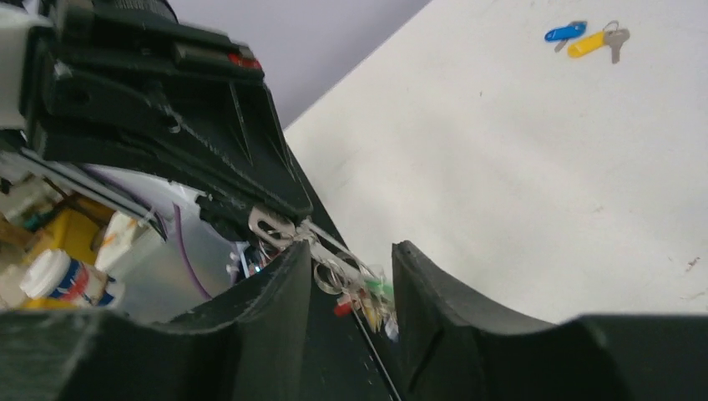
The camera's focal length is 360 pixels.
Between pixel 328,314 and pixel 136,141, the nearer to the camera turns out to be pixel 136,141.
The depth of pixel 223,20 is 628 mm.
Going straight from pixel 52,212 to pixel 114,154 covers 3008 mm.
